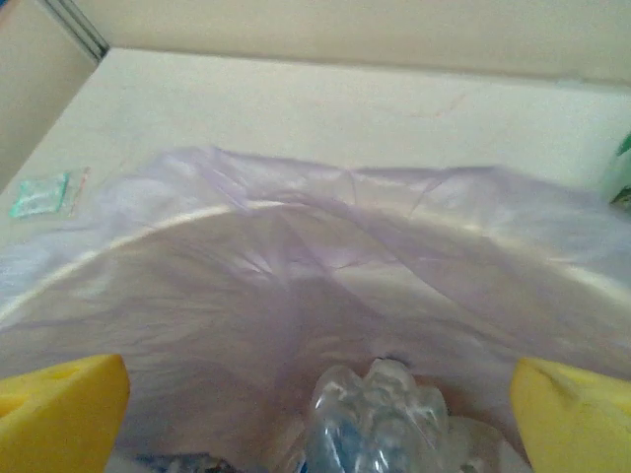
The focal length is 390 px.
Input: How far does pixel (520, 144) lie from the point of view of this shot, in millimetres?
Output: 429
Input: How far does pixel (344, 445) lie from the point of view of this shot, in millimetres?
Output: 151
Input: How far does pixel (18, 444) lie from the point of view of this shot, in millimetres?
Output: 62
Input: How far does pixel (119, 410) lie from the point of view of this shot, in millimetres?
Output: 92
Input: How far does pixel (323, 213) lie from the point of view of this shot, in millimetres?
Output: 102
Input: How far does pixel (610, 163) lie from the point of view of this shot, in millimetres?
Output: 383
